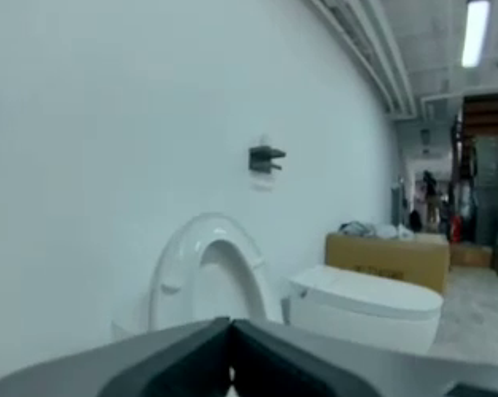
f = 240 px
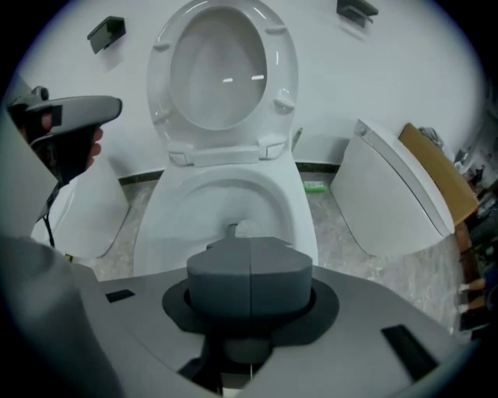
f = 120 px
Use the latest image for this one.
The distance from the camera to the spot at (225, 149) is 269 millimetres.
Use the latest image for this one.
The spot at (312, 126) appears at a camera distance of 571 millimetres.
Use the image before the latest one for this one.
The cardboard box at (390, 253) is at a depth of 1253 millimetres.
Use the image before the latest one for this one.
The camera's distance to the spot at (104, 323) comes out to 536 millimetres.
